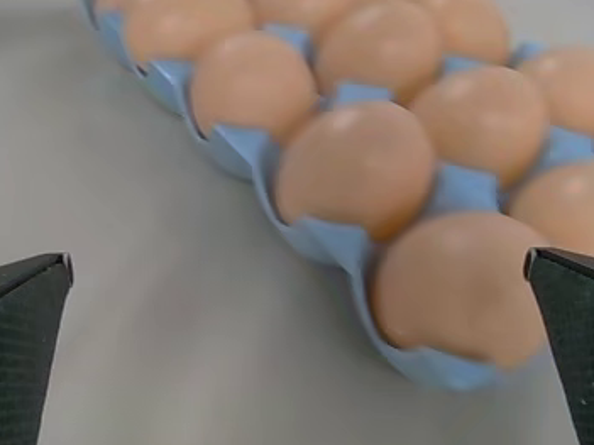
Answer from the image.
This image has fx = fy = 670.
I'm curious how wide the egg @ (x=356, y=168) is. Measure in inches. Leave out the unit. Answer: 1.7
